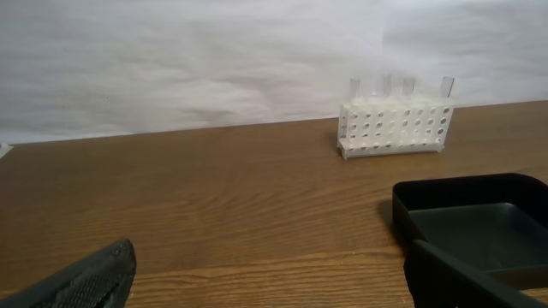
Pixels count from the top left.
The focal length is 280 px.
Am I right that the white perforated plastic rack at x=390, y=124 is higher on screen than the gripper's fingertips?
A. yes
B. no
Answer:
A
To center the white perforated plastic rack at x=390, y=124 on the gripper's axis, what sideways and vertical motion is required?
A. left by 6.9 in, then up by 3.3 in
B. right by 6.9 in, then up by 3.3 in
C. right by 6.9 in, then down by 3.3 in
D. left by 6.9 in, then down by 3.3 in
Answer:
C
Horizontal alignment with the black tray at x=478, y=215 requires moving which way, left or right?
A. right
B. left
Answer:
A
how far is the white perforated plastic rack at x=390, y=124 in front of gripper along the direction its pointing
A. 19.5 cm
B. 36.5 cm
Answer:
B
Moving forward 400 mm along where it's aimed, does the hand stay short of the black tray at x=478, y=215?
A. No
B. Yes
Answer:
A
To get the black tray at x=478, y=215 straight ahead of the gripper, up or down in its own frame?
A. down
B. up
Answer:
A
